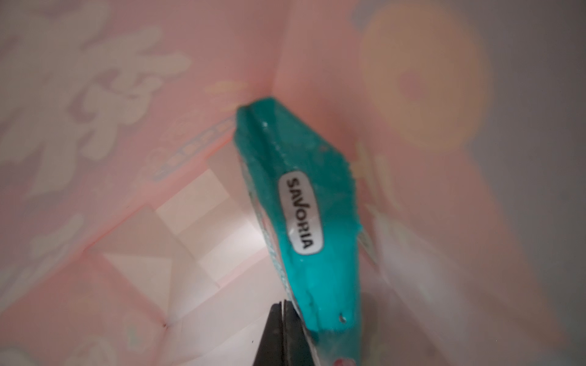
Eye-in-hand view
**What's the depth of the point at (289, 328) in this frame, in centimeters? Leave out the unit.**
7.5

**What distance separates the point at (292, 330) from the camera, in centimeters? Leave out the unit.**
7.4

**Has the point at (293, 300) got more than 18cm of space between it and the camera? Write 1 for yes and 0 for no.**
0

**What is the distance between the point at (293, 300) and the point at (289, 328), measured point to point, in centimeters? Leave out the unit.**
0.9

